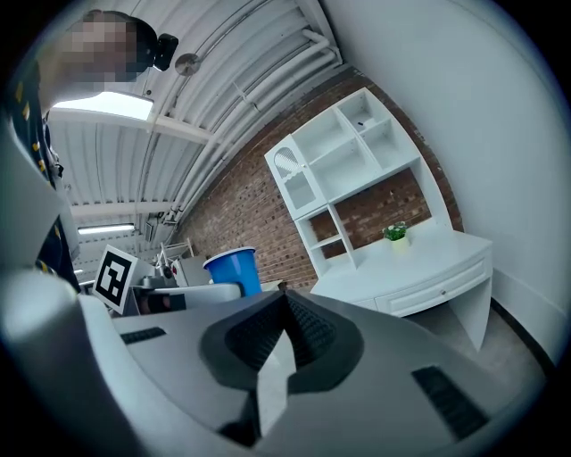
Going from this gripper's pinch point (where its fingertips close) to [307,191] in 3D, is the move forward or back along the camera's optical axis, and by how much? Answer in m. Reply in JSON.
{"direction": "forward", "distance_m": 0.874}

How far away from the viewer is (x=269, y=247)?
1.58 metres

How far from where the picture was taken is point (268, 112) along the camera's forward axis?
4.241 ft

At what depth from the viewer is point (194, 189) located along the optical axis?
1967 millimetres

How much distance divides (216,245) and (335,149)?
7.223ft

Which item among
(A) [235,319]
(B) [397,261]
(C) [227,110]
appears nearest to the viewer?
(A) [235,319]

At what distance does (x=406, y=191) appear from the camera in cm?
87.1

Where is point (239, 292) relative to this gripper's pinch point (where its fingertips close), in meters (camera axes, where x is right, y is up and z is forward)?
(-0.046, -0.025, 0.034)

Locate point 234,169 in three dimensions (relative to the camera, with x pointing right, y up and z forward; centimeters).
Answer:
(-74.6, 79.3, 179.4)

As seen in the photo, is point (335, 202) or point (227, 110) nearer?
point (335, 202)

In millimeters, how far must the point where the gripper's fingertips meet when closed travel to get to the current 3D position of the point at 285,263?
1442

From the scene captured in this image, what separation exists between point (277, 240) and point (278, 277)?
45.3cm

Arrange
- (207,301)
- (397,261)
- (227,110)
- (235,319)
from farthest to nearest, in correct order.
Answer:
1. (227,110)
2. (397,261)
3. (207,301)
4. (235,319)

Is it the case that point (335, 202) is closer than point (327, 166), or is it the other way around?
point (335, 202)

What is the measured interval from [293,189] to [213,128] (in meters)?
1.57

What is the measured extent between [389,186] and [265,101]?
1.45m

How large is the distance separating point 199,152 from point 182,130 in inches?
24.53

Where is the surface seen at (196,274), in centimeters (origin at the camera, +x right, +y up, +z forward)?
(-153.0, -86.1, 198.9)

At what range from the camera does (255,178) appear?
1607 millimetres

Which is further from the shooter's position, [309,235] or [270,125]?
[270,125]

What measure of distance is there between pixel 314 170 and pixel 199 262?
7.748 ft

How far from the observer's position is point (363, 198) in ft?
3.46

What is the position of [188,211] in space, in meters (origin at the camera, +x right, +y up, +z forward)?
(-2.166, 0.293, 2.620)

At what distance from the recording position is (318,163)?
97.9cm

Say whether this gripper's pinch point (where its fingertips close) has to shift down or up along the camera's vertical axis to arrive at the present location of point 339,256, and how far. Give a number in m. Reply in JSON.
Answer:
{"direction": "down", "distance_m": 0.237}

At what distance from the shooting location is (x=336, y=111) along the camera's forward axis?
80.1cm

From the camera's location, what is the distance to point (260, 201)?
160.0 centimetres
